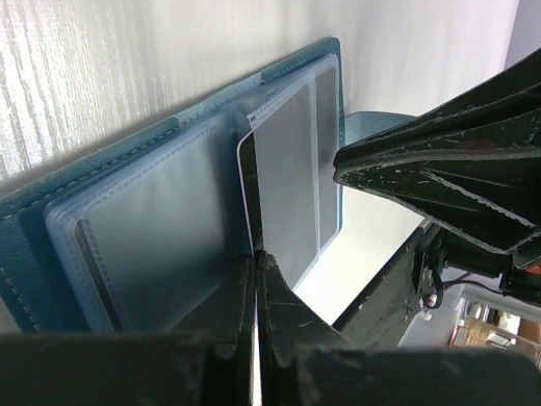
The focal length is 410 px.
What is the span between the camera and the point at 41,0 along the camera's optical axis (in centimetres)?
8.0

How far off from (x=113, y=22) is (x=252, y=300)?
0.07 meters

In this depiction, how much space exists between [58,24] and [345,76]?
14.2 cm

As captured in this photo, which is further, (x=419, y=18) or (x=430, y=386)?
(x=419, y=18)

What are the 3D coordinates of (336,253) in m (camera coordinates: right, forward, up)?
(0.039, 0.243, -0.030)

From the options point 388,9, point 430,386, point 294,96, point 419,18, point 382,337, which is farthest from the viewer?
point 382,337

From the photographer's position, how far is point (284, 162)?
151mm

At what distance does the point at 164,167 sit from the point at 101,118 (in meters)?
0.02

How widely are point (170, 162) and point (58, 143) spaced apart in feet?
0.09

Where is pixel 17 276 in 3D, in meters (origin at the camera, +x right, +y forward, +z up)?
(-0.055, 0.085, -0.016)

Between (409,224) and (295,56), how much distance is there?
25.4 centimetres

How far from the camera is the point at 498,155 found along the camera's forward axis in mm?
134

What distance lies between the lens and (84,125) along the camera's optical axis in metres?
0.09

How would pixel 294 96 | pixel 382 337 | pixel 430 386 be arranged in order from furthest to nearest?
pixel 382 337
pixel 294 96
pixel 430 386

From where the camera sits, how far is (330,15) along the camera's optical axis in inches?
6.83

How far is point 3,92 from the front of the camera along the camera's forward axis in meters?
0.08

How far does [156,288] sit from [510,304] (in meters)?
0.75

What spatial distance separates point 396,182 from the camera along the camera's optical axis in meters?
0.17

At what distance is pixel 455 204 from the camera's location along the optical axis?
0.18 meters

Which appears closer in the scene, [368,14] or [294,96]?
[294,96]

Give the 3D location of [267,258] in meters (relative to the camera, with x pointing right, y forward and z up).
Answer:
(-0.001, 0.136, -0.019)

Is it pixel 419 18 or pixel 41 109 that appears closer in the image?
pixel 41 109

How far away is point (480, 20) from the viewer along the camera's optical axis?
1.332 ft
